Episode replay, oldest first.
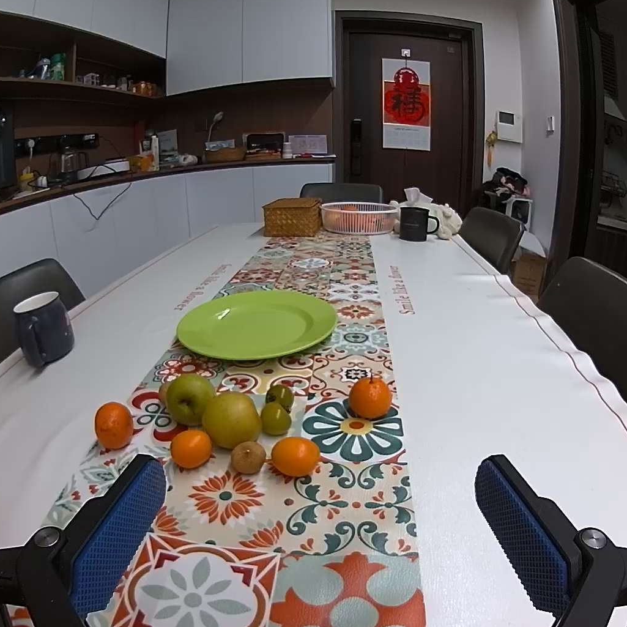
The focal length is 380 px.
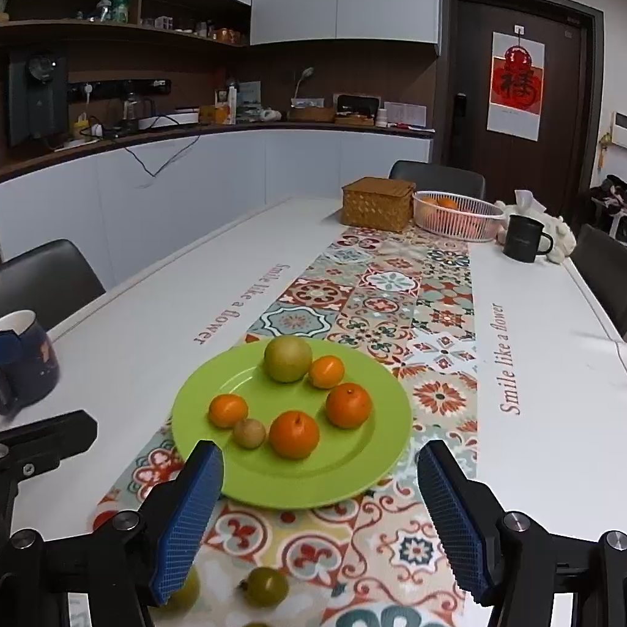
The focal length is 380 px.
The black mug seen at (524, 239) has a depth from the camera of seven hundred forty-nine millimetres.
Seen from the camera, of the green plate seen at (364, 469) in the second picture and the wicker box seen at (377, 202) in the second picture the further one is the wicker box.
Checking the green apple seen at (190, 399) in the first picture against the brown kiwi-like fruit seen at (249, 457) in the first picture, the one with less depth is the brown kiwi-like fruit.
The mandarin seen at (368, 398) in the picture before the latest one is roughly forty millimetres across.
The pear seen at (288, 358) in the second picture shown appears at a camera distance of three hundred sixty-three millimetres.
